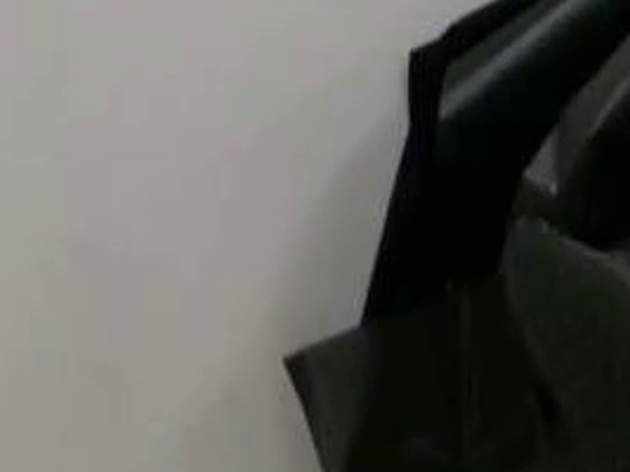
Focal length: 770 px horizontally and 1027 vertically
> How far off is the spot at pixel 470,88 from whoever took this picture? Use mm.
I'd say 429 mm.
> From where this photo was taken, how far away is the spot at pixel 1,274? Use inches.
Close to 16.8 in.
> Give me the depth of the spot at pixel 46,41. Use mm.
It's roughly 400 mm from the lens.
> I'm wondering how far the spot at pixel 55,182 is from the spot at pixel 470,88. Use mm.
Looks like 229 mm.
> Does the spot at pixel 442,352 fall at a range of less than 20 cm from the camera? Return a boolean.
false
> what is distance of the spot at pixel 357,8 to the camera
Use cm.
I'd estimate 43.6 cm.
